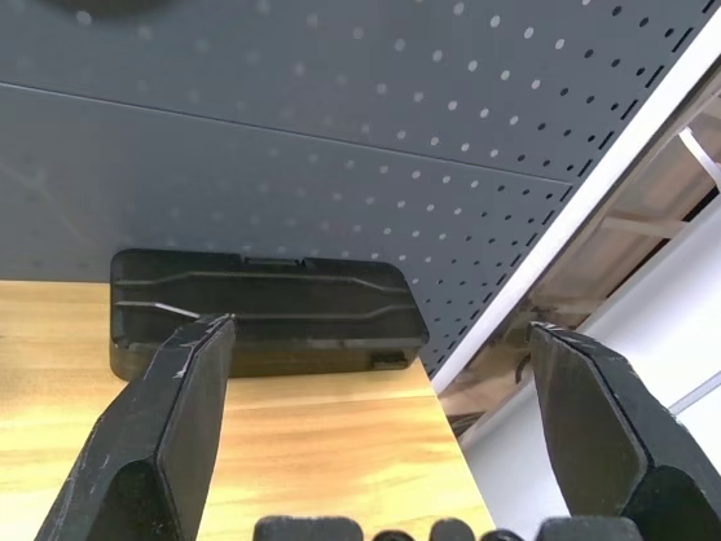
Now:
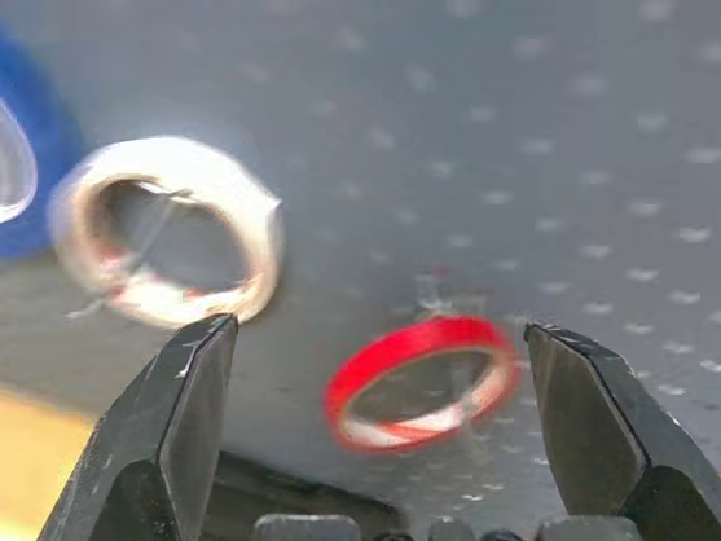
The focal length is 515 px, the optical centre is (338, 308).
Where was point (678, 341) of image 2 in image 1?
out of view
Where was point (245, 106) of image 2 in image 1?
out of view
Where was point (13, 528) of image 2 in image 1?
out of view
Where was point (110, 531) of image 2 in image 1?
on the gripper
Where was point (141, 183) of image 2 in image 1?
out of view
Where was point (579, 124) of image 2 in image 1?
out of view
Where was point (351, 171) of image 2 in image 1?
out of view
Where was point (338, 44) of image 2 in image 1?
out of view
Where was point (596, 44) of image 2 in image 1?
out of view
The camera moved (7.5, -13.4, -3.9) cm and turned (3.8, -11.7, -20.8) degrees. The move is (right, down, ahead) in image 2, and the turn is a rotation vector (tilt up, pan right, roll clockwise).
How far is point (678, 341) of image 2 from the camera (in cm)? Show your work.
In image 1: out of view, so can't triangulate
Depth: about 25.1 cm
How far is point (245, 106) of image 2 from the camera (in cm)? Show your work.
In image 1: out of view, so can't triangulate
Depth: about 18.9 cm
